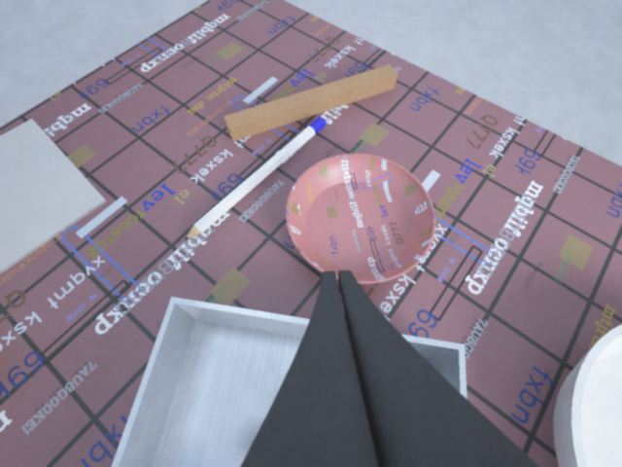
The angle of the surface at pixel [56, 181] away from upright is 90 deg.
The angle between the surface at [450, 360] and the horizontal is 90 deg.
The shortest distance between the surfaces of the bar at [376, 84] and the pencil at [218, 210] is 0.009 m.
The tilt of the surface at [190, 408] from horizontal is 0 deg.
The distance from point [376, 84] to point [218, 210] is 0.162 m.
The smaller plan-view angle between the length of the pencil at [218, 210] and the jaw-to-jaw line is 47 deg.
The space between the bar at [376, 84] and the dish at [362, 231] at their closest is 0.058 m.
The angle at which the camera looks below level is 63 deg.
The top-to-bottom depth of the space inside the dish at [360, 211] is 0.015 m.
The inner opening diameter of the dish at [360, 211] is 0.089 m.
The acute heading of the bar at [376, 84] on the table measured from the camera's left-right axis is 24 deg.
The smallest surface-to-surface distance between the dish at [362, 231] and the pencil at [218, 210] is 0.029 m.
